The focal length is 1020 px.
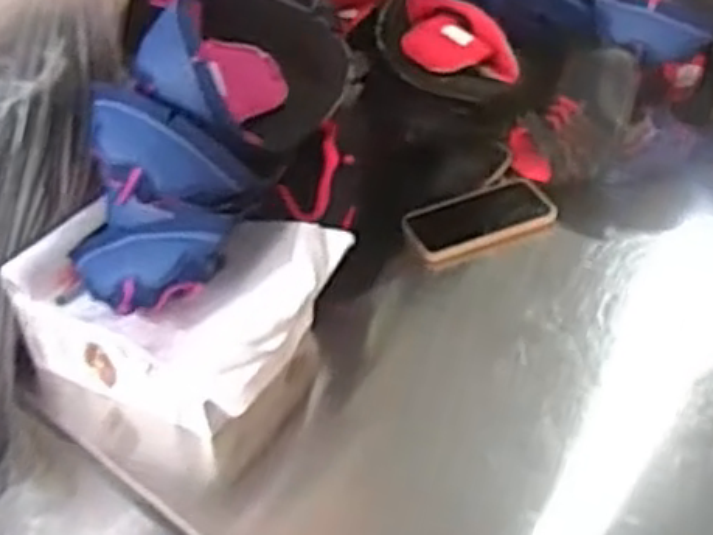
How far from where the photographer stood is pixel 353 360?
47.28 inches

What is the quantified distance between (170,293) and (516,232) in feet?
1.407

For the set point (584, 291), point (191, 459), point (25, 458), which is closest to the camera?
point (191, 459)

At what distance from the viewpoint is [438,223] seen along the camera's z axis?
1144 millimetres

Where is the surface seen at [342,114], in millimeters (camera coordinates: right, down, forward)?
(-15, -168, 1117)

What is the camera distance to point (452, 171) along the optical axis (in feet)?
3.753

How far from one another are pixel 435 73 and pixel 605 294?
1.084 ft

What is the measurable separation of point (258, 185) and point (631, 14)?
0.531 m

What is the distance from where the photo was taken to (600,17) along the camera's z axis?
120.6 cm

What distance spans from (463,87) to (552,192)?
0.561ft

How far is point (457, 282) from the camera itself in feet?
3.756

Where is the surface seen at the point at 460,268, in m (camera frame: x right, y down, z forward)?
(0.117, 0.001, 1.142)

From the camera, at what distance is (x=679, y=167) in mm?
1124

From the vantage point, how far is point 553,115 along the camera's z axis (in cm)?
115.1

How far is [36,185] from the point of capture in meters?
0.957

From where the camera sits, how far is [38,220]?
969 millimetres

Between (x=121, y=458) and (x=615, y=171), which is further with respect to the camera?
(x=615, y=171)

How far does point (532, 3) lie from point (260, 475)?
658 mm

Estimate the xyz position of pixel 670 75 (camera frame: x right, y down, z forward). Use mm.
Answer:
(387, -237, 1257)

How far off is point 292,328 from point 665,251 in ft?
1.452

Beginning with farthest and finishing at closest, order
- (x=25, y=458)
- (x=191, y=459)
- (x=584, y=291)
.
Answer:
(x=25, y=458) → (x=584, y=291) → (x=191, y=459)

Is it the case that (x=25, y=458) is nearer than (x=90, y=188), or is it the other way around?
(x=90, y=188)
